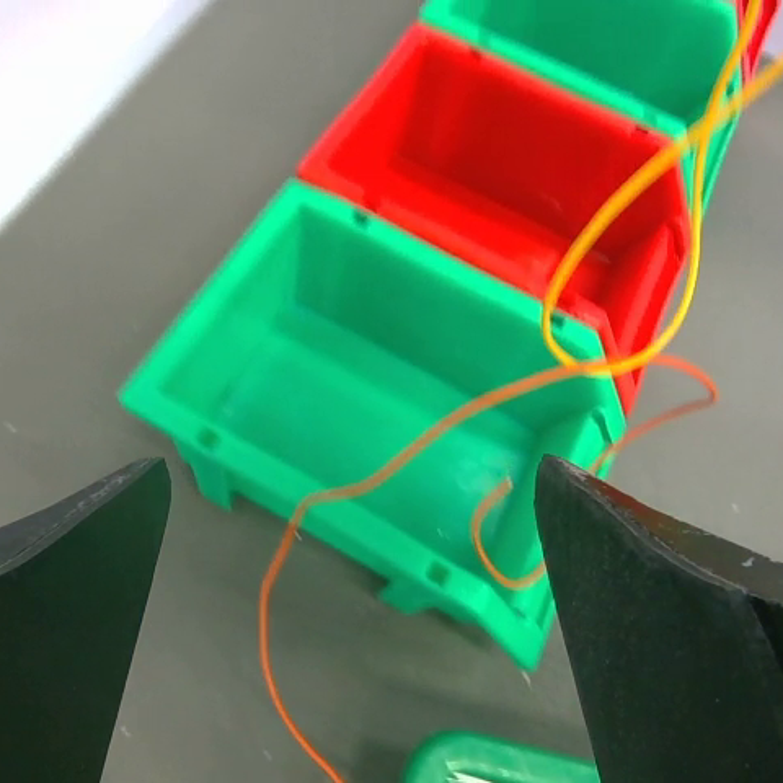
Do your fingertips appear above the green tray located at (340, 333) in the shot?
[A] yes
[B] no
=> [B] no
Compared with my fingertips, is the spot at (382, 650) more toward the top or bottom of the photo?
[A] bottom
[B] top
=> [A] bottom
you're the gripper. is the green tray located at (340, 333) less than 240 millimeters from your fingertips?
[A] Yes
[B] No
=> [A] Yes
